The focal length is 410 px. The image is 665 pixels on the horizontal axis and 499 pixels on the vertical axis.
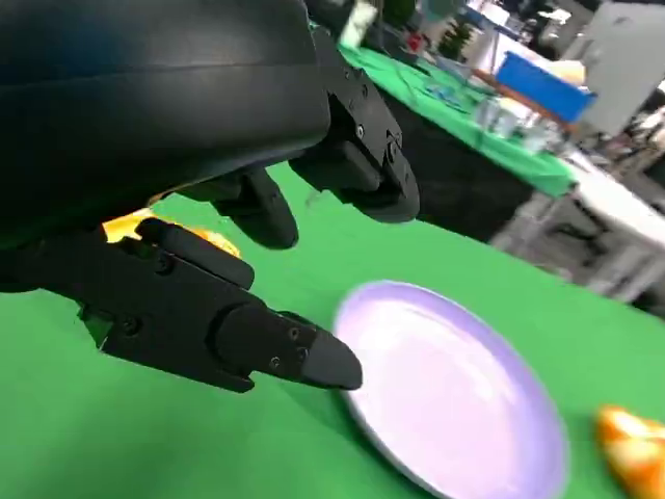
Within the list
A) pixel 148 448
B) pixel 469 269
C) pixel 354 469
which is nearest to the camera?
pixel 148 448

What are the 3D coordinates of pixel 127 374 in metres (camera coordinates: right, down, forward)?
(-0.119, 0.070, 0.229)

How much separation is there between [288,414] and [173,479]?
75mm

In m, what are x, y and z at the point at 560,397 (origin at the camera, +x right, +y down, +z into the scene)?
(0.215, 0.142, 0.392)

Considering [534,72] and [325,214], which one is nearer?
[325,214]

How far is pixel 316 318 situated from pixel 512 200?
80.9cm

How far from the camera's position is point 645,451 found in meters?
0.327

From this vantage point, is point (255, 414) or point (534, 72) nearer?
point (255, 414)

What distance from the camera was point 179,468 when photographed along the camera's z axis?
0.202m

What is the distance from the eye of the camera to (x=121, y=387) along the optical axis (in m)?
0.222

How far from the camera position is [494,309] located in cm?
47.3

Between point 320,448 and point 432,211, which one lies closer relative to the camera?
point 320,448

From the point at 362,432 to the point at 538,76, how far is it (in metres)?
0.986

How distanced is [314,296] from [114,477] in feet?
0.646

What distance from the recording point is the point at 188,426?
220 mm

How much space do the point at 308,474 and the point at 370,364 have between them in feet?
0.333

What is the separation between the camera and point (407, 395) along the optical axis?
1.000 feet

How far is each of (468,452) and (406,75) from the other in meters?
0.905

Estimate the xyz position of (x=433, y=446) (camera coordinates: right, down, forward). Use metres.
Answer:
(0.065, 0.134, 0.278)

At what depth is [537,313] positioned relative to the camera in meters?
0.515

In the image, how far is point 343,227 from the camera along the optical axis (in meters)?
0.476

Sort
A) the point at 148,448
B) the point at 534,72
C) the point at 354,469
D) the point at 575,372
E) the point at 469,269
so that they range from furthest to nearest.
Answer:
the point at 534,72
the point at 469,269
the point at 575,372
the point at 354,469
the point at 148,448

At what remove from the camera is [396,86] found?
878mm
